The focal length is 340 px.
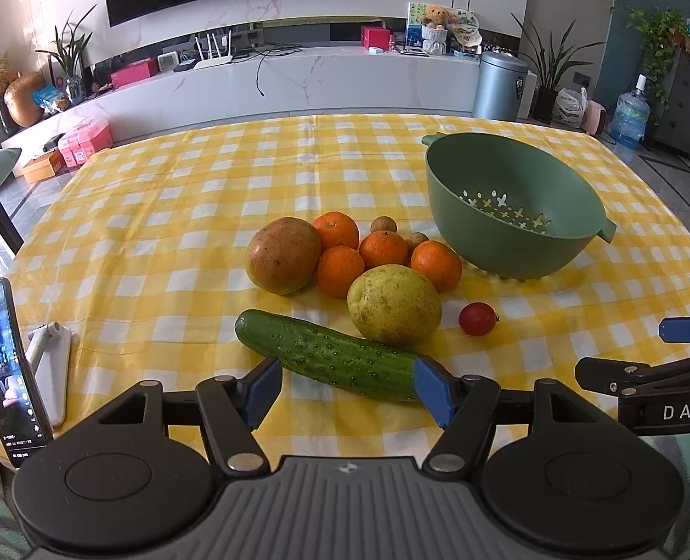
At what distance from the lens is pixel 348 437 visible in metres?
0.21

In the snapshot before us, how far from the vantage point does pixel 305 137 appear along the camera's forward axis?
0.51 meters

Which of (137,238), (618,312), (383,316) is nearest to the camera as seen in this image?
(383,316)

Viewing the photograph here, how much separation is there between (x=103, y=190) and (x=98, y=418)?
1.710ft

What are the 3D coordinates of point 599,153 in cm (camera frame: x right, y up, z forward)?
(55.2, 27.7, 55.4)

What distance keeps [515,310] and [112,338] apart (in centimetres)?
37.1

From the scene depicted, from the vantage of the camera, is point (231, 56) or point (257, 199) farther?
point (231, 56)

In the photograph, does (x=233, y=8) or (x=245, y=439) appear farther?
(x=233, y=8)

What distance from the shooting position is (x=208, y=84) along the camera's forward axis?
56.29 inches

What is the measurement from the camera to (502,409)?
8.9 centimetres

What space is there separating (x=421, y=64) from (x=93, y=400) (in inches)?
73.02

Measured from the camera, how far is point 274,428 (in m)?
0.21

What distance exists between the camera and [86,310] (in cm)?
27.7

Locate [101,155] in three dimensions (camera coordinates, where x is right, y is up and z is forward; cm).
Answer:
(-49.3, 25.3, 53.0)

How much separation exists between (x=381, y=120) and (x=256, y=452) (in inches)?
23.45

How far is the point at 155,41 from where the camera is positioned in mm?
1370

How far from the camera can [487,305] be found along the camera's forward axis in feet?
0.88

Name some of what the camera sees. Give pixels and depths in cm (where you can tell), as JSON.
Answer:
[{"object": "yellow-green pomelo-like fruit", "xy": [394, 311], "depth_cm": 22.1}, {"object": "green colander", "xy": [511, 214], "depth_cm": 38.5}, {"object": "cherry tomato", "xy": [478, 318], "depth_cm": 26.0}, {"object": "white stand", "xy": [53, 380]}, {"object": "brownish mango", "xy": [283, 256], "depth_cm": 26.0}, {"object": "cucumber", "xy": [332, 356], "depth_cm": 22.1}]
